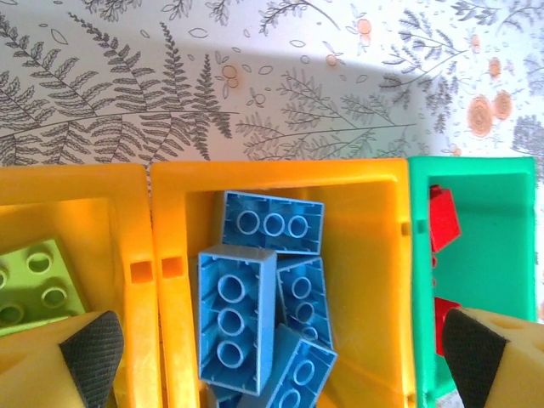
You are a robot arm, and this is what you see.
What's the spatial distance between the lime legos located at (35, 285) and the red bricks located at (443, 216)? 24.9 cm
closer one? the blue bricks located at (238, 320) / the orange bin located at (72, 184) The orange bin
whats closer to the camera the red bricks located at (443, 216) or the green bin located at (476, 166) The green bin
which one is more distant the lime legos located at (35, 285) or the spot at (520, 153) The spot at (520, 153)
